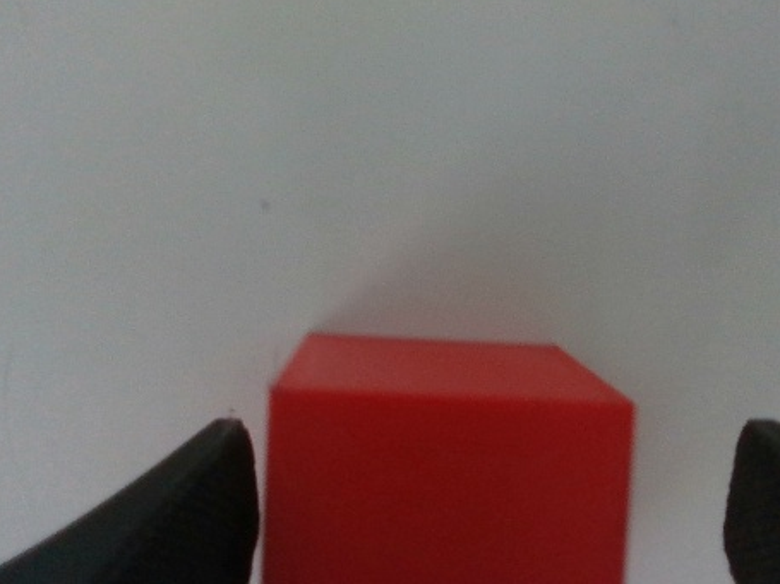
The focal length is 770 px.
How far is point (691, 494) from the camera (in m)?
0.163
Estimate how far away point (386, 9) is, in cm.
15.3
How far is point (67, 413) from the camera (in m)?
0.153
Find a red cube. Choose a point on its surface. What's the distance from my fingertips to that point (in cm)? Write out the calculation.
Where the fingertips would meet: at (487, 488), depth ≈ 11.9 cm
Red cube: at (451, 473), depth ≈ 11.1 cm
Forward = object depth − fingertip depth = 11.1 − 11.9 = -0.8 cm
Right of the fingertips ≈ -0.6 cm
Down from the fingertips ≈ -0.4 cm
Distance = √(forward² + right² + down²) = √((-0.8)² + (-0.6)² + (-0.4)²) = 1.1 cm
